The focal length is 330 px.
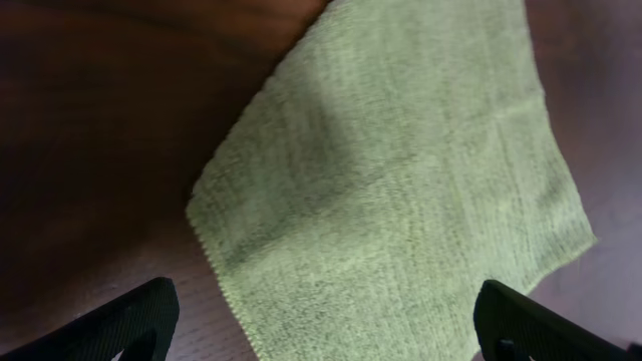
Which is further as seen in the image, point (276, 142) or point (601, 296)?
point (601, 296)

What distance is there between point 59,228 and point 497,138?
0.264m

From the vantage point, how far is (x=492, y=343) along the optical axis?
0.086 meters

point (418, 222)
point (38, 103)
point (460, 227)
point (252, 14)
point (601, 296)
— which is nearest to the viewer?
point (38, 103)

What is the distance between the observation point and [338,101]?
0.537 feet

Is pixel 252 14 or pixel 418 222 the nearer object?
pixel 252 14

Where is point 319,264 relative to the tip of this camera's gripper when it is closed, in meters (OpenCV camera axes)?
(-0.001, 0.006, 0.059)

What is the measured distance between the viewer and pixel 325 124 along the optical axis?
16.0 centimetres

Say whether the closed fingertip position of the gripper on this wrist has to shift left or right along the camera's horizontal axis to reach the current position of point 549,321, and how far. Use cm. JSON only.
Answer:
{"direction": "right", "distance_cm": 4.9}

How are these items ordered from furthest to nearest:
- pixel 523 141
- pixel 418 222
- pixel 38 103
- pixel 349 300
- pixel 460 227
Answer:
1. pixel 523 141
2. pixel 460 227
3. pixel 418 222
4. pixel 349 300
5. pixel 38 103

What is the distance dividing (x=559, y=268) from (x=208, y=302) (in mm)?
333

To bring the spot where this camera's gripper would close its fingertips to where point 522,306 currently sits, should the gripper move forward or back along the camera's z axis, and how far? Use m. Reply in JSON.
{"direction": "back", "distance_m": 0.020}

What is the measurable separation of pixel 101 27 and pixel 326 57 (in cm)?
9.2

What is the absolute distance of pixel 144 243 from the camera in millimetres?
116

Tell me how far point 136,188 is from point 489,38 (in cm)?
25.4

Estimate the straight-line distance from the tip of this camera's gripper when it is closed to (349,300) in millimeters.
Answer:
75

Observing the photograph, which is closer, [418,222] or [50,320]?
[50,320]

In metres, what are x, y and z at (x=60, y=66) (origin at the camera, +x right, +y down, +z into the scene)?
(-0.084, -0.037, 0.103)

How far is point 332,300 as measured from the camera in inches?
6.22

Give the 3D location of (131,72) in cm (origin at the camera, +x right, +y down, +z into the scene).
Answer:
(-6.8, -3.8, 11.4)

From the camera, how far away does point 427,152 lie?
0.653ft

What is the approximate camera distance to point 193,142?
126 mm

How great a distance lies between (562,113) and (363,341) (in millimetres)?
303

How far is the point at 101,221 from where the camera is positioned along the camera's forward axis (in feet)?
0.357

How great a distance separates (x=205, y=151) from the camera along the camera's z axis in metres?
0.128

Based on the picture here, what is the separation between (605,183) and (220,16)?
46.8cm

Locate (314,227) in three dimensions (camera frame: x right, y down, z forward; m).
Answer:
(-0.004, 0.022, 0.154)
